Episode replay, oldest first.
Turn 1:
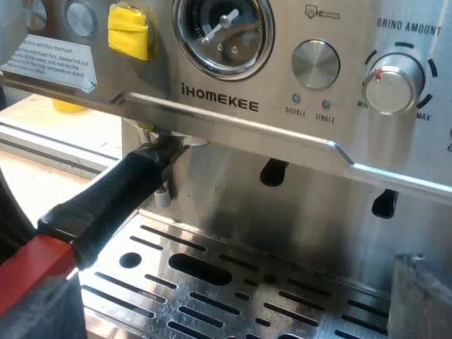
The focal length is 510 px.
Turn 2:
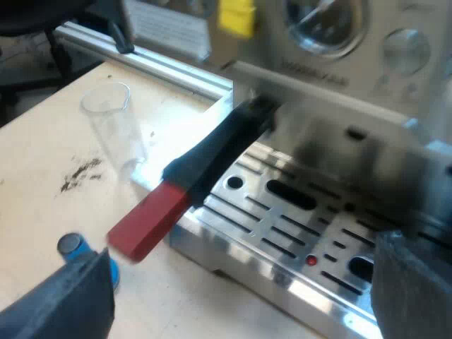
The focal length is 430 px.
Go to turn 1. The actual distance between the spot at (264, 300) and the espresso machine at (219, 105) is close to 8 in.
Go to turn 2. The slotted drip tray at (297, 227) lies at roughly 16 in from the camera.
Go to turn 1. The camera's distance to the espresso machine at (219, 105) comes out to 9 in.
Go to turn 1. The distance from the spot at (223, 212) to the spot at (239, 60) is 9 in.
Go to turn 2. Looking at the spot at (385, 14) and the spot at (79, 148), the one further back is the spot at (79, 148).
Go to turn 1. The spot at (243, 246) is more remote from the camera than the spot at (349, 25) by 9 in.
